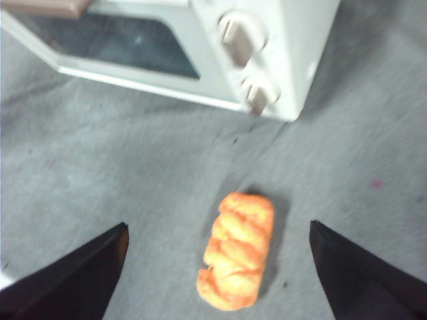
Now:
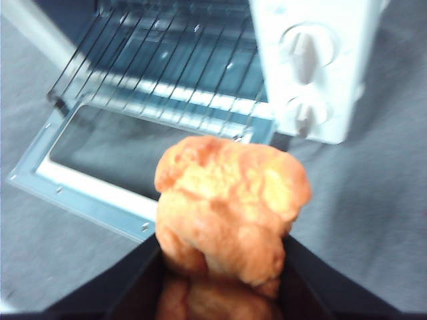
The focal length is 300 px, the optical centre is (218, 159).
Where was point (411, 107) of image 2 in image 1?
[368, 83]
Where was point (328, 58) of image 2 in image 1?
[261, 43]
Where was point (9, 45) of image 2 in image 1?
out of view
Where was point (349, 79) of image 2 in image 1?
[284, 61]
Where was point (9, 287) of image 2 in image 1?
[5, 258]
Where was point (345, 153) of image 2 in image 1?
[305, 129]
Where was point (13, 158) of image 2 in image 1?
[4, 142]
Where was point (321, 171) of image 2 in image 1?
[282, 147]
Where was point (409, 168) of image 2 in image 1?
[362, 142]
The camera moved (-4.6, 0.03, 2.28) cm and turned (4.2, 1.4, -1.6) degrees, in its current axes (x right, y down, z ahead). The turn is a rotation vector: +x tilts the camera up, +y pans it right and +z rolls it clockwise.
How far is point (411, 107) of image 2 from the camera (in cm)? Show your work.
Same point in image 1: (368, 83)
Lens distortion: small
Corrected for the turn = (368, 83) rotated by (-4.2, -1.4, 1.6) degrees = (358, 111)
Disparity in x = 358 - 411 = -53 px
Pixels from centre = 358 - 218 = 140 px
Depth = (focal length * move right - pixels from centre * move ahead) / disparity = (300 * (-4.6) - 140 * 2.28) / (-53) = (-1380 - 319.2) / (-53) = -1699.2 / (-53) = 32.1 cm
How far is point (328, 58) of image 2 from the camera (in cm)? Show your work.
Same point in image 1: (261, 43)
Lens distortion: small
Corrected for the turn = (261, 43) rotated by (-4.2, -1.4, 1.6) degrees = (255, 69)
Disparity in x = 255 - 328 = -73 px
Pixels from centre = 255 - 218 = 37 px
Depth = (focal length * move right - pixels from centre * move ahead) / disparity = (300 * (-4.6) - 37 * 2.28) / (-73) = (-1380 - 84.36) / (-73) = -1464.36 / (-73) = 20.1 cm
